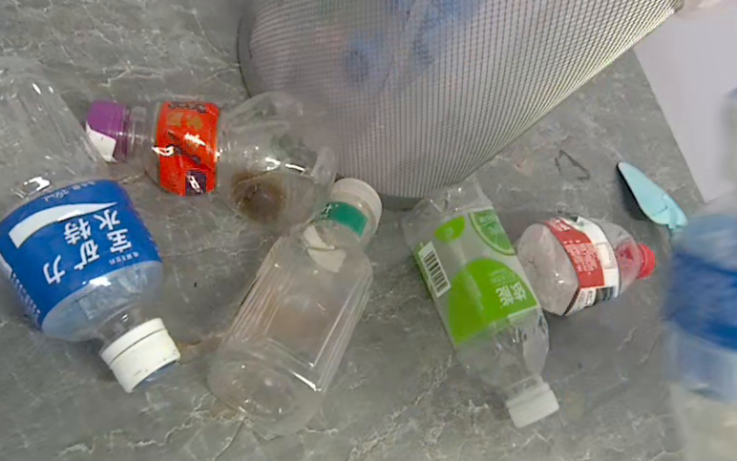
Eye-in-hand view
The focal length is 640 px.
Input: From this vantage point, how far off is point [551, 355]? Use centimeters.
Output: The depth is 51.5 centimeters.
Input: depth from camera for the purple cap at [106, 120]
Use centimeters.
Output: That's 36.7 centimeters.
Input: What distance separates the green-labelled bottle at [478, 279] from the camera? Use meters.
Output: Around 0.435 meters.
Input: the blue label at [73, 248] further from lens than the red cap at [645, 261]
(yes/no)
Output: No
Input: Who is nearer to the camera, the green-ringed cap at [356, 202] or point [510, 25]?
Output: Closer: point [510, 25]
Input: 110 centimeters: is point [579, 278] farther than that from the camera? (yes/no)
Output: No
